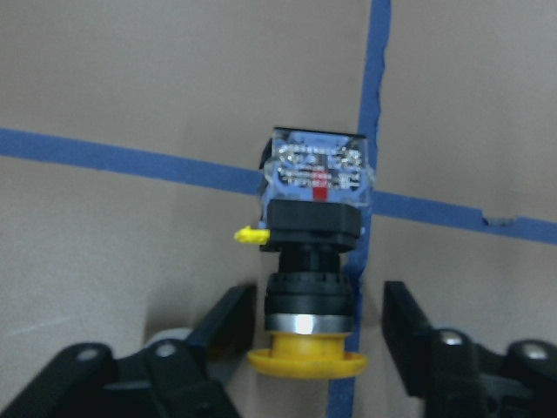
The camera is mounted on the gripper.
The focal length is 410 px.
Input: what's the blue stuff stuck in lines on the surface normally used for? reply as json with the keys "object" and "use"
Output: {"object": "blue tape", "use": "marking off areas or masking surfaces"}
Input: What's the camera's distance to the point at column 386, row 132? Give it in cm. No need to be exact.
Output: 17 centimeters.
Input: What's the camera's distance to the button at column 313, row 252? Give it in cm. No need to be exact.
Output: 13 centimeters.
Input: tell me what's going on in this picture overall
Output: a push-button style switch part with a clear block at one end, a black body and a yellow cap sits over a plain greyish-brown surface. strips of blue tape cross on the surface behind it. two dark, blurry gripper fingers reach in from the bottom corners on either side of the part.
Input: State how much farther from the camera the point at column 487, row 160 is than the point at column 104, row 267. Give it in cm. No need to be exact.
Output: 3 centimeters.
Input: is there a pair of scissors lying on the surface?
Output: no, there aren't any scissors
